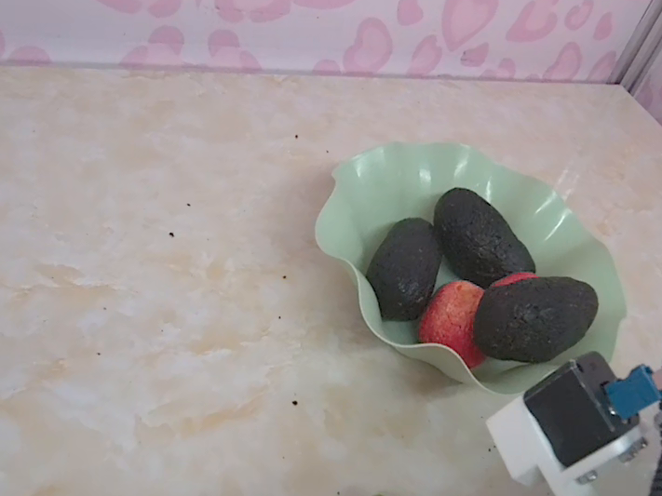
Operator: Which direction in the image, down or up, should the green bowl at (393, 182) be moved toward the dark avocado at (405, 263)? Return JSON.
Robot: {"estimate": "down"}
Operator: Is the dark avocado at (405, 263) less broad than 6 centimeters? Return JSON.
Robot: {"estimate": true}
